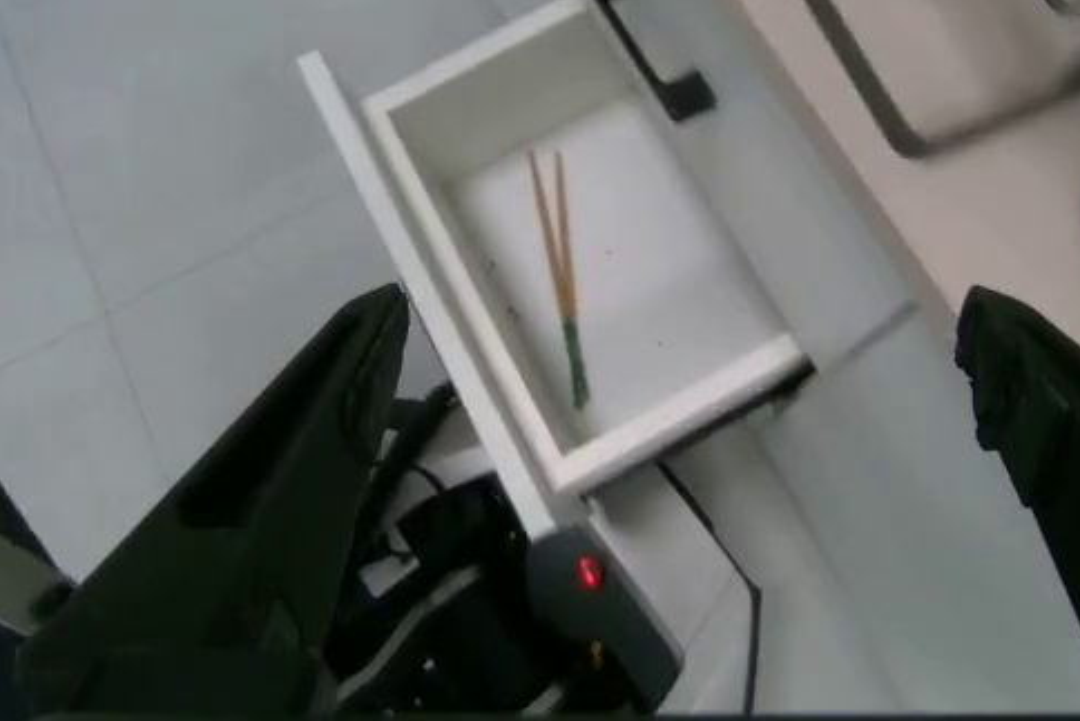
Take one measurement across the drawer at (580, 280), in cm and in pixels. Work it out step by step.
True span ≈ 32.9 cm
Edges: (457, 53), (668, 443)
Apparent span = √((668 − 457)² + (443 − 53)²) = 443 px
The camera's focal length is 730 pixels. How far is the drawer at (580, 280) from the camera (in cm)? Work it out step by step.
Distance = focal length × true span / apparent span = 730 × 32.9 / 443 = 54.2 cm
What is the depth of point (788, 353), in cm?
47.9
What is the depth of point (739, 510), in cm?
88.6
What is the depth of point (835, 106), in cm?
19.8
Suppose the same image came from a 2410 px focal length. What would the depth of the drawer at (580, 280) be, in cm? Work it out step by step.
Distance = focal length × true span / apparent span = 2410 × 32.9 / 443 = 179.0 cm
